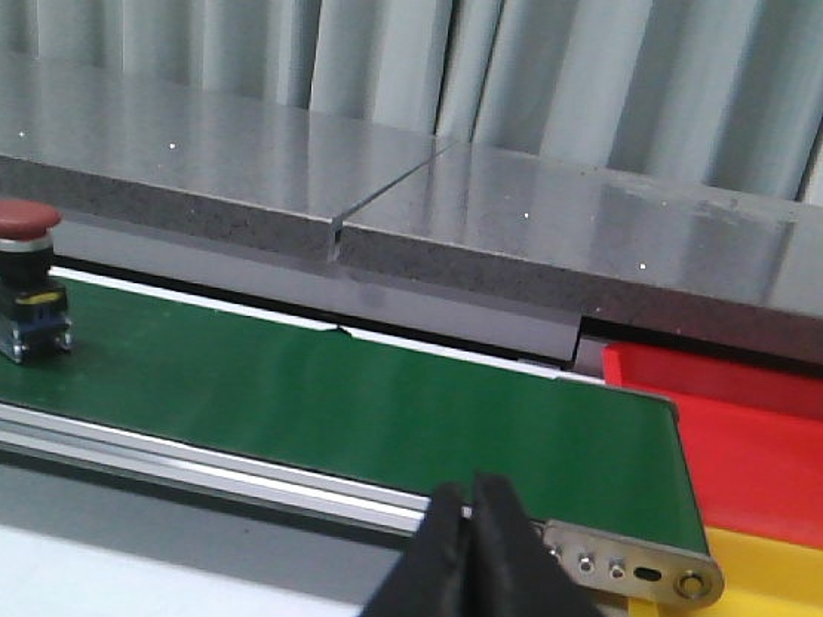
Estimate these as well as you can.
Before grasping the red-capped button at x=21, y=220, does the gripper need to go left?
Yep.

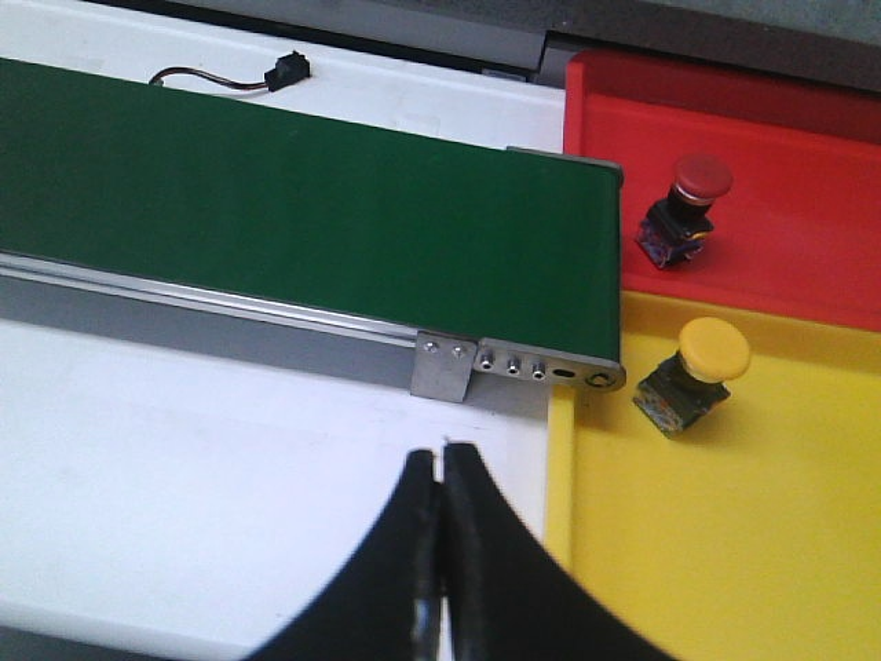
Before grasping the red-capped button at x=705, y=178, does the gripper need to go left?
Nope.

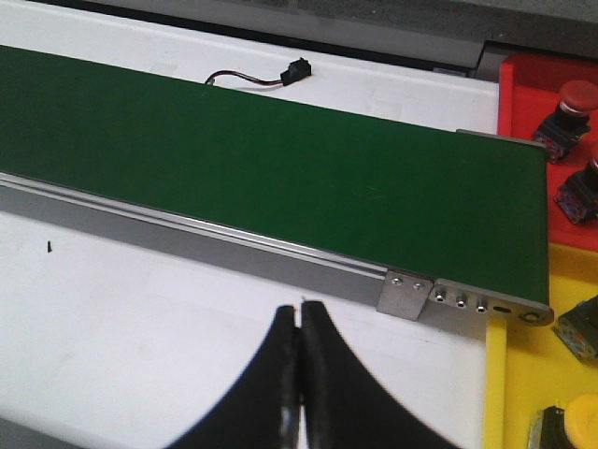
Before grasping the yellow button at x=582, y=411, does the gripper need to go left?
Nope.

